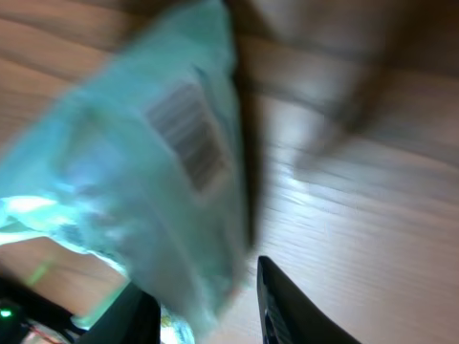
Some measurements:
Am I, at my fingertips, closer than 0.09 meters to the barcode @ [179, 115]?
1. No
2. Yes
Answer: 2. Yes
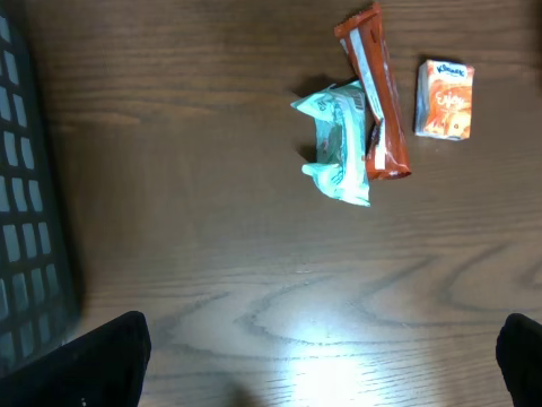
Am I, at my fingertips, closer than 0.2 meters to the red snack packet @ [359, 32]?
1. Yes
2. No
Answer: 2. No
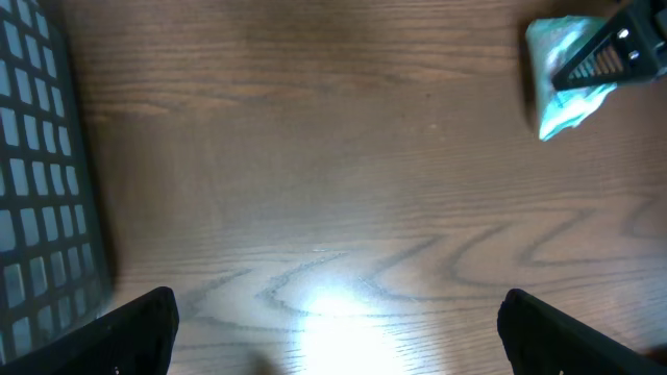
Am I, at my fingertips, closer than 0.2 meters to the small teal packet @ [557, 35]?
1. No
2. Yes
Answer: 1. No
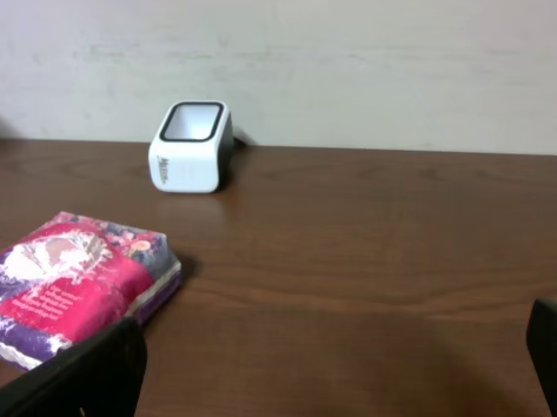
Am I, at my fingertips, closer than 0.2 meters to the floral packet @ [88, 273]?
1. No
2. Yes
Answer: 1. No
